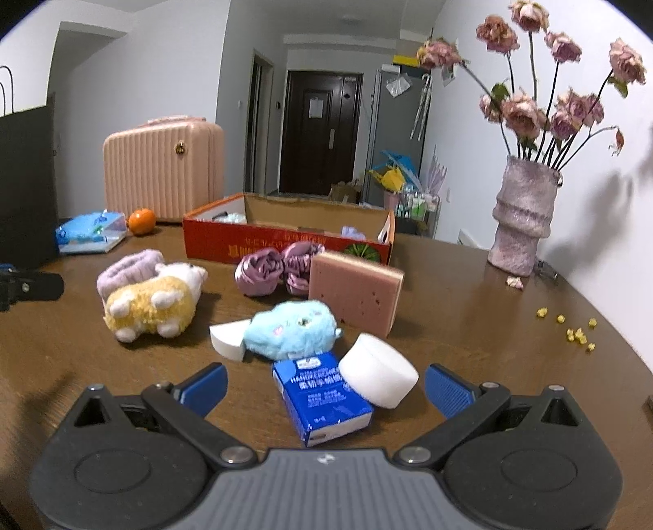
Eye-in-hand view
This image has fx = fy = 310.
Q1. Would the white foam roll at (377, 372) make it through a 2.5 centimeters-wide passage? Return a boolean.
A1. False

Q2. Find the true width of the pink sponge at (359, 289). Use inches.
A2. About 4.0 inches.

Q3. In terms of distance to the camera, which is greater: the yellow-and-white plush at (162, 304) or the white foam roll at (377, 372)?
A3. The yellow-and-white plush is more distant.

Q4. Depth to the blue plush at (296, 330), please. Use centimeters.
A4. Somewhere near 26.6 centimeters.

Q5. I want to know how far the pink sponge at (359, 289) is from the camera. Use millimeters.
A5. It's 321 millimeters away.

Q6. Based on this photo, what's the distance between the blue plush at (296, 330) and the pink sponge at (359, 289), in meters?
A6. Looks like 0.090 meters.

